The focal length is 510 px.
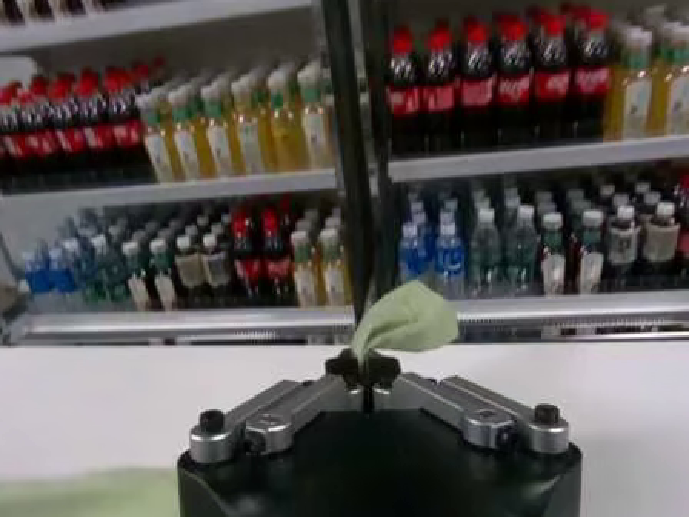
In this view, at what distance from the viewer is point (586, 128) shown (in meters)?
0.98

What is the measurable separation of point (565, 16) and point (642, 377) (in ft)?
3.00

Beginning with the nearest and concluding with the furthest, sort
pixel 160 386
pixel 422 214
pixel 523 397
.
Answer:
pixel 523 397 → pixel 160 386 → pixel 422 214

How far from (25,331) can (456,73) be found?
117.6cm

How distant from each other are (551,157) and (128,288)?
1033 mm

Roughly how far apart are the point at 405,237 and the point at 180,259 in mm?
528

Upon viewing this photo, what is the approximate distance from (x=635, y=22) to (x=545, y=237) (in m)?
0.49

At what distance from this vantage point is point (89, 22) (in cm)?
101.9

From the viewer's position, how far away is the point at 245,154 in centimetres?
109.6

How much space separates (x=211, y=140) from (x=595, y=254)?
2.760ft

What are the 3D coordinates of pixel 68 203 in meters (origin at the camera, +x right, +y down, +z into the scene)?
(-0.641, -0.127, 1.184)

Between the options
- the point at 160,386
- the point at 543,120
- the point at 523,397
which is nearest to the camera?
the point at 523,397

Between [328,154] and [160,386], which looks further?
[328,154]

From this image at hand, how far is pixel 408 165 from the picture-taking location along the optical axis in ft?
3.33

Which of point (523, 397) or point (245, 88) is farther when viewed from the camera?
point (245, 88)

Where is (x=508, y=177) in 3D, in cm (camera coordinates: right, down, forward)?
(39.1, -19.3, 121.2)

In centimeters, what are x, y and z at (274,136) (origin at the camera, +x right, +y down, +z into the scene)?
(-14.8, -26.0, 108.3)

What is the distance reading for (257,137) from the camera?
1.08 m

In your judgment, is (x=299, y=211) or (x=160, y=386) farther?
(x=299, y=211)

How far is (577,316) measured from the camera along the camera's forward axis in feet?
3.34

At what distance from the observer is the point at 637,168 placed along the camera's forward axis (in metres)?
1.17

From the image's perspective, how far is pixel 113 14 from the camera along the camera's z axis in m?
1.01

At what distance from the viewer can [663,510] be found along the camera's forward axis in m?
0.24
